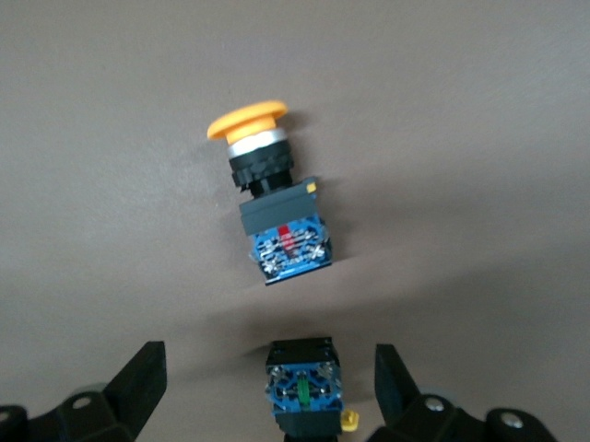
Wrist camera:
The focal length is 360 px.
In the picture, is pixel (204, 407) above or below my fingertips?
below

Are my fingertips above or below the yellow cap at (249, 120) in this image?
below

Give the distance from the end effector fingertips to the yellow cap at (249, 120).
about 105 millimetres

